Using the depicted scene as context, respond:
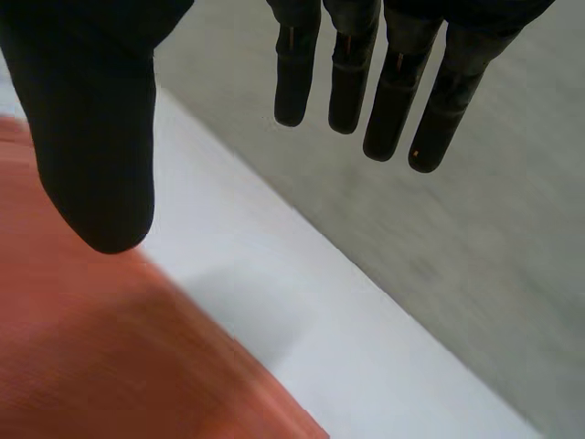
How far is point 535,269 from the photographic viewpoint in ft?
1.655

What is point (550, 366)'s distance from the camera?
0.504 m

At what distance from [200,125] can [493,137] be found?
504 mm

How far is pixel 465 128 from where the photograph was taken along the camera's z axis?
1.732 ft

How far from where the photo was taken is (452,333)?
21.78 inches

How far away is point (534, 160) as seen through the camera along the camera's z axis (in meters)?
0.496

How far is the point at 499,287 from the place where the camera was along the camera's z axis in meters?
0.524

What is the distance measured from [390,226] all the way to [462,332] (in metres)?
0.193

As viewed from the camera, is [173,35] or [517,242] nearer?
[517,242]

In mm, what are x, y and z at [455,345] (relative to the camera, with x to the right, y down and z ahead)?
(256, 198, 551)

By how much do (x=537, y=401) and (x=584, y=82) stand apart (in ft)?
1.458

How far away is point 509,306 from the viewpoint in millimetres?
520

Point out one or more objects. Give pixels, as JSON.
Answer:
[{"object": "orange towel", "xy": [100, 357]}]

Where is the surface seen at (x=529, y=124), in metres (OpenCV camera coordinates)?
(0.334, -0.128, 0.496)

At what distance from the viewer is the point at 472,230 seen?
53.4 cm

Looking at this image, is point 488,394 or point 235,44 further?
point 235,44

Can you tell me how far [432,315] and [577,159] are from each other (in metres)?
0.295
